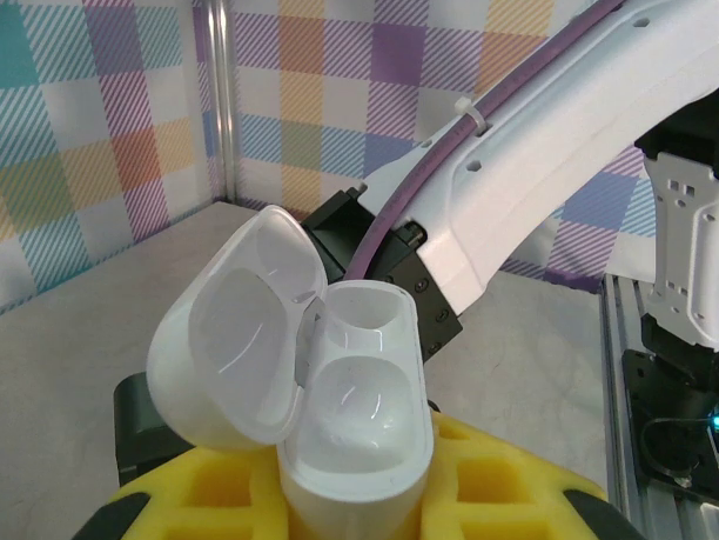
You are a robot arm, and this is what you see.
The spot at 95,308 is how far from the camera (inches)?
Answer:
23.3
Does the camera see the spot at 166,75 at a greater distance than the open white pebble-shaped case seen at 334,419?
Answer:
yes
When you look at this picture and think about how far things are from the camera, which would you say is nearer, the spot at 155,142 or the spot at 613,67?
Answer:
spot at 613,67
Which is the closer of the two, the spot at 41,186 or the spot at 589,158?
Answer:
spot at 589,158
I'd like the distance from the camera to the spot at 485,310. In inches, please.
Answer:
25.7
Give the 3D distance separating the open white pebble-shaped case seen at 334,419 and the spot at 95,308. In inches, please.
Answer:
24.8
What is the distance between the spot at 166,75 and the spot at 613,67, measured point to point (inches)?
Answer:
29.8
